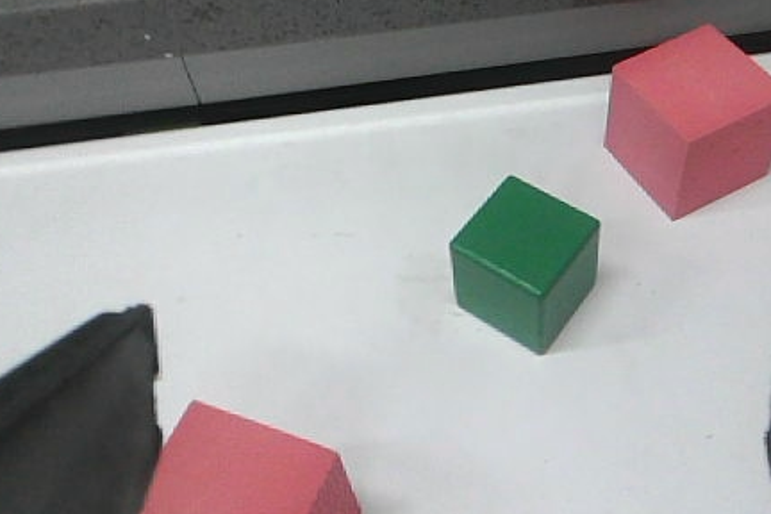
Prompt: To head to the pink cube at (698, 111), should the green cube at (523, 257) move down or up in the image?
A. down B. up
Response: B

Prompt: Does the hand show up to the left of the pink cube at (698, 111) in the frame?
A. No B. Yes
Response: B

Prompt: To avoid the green cube at (523, 257), does the gripper go right or left?
A. right B. left
Response: B

Prompt: Quick check: if the gripper pushes 10 cm straight ahead, do the fingertips go beyond the green cube at (523, 257)?
A. No B. Yes
Response: A

Prompt: Would the fingertips stop short of the pink cube at (698, 111) with the gripper advancing 20 cm?
A. Yes B. No
Response: A

